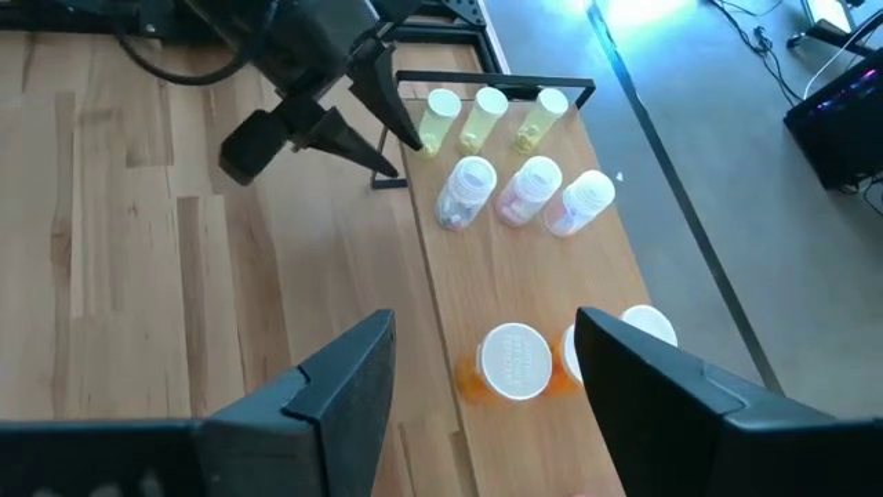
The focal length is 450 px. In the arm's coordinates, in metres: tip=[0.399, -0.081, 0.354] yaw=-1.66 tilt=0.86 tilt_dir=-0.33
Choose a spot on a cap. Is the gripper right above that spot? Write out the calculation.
Cap: pixel (516, 354)
Spot straight below the gripper: (358, 431)
Gap right in the image ≈ 0.072 m
Gap up in the image ≈ 0.030 m
Image right, in the arm's axes = (cos(yaw), sin(yaw)) = (cos(-1.66), sin(-1.66)) = (-0.089, -0.996)
Image up, in the arm's axes = (-sin(yaw), cos(yaw)) = (0.996, -0.089)
Move = gap right × image right + gap up × image up = 0.072 × (-0.089, -0.996) + 0.030 × (0.996, -0.089) = (0.023, -0.074) m
New position = tip + move = (0.399, -0.081) + (0.023, -0.074) = (0.422, -0.155) m
Distance to move = √(0.023² + (-0.074)²) = 0.077 m
Lined up (within 0.02 m)? 0.077 ≥ 0.02, so no
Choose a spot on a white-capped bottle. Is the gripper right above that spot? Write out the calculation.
White-capped bottle: pixel (577, 205)
Spot straight below the gripper: (358, 431)
Gap right in the image ≈ 0.140 m
Gap up in the image ≈ 0.157 m
Image right, in the arm's axes = (cos(yaw), sin(yaw)) = (cos(-1.66), sin(-1.66)) = (-0.089, -0.996)
Image up, in the arm's axes = (-sin(yaw), cos(yaw)) = (0.996, -0.089)
Move = gap right × image right + gap up × image up = 0.140 × (-0.089, -0.996) + 0.157 × (0.996, -0.089) = (0.144, -0.153) m
New position = tip + move = (0.399, -0.081) + (0.144, -0.153) = (0.543, -0.234) m
Distance to move = √(0.144² + (-0.153)²) = 0.210 m
Lined up (within 0.02 m)? 0.210 ≥ 0.02, so no
